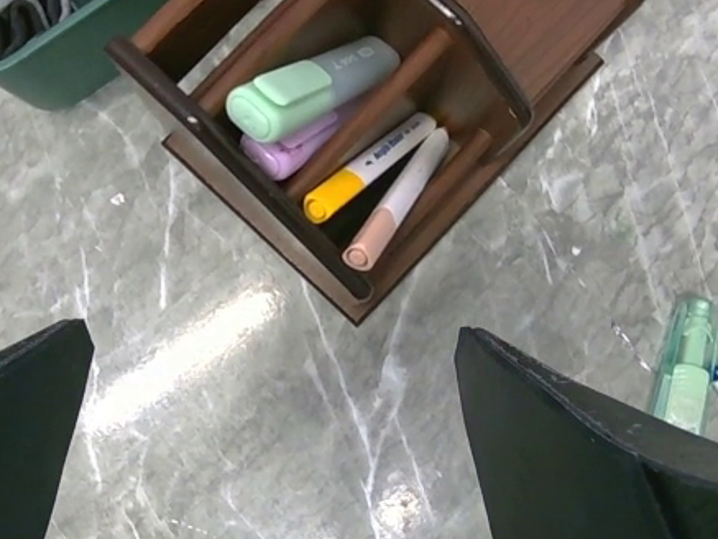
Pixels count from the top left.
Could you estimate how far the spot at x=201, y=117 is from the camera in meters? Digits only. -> 0.221
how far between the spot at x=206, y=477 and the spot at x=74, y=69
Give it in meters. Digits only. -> 0.225
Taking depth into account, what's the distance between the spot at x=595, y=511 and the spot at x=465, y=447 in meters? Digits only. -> 0.279
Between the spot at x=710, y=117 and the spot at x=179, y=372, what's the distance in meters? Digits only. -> 0.329
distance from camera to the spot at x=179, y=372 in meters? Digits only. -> 0.347
